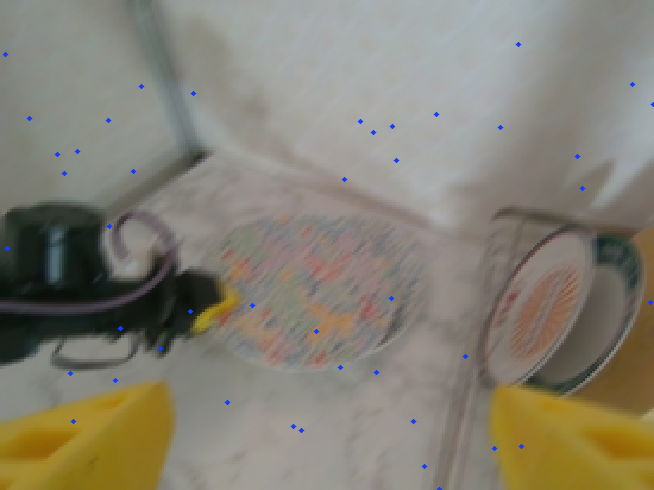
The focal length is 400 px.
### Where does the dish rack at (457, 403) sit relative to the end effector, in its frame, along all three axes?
Right by 140 millimetres / down by 267 millimetres / forward by 261 millimetres.

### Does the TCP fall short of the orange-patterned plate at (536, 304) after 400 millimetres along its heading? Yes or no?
No.

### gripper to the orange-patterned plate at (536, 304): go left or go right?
Right.

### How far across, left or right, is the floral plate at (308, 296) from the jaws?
Left by 28 millimetres.

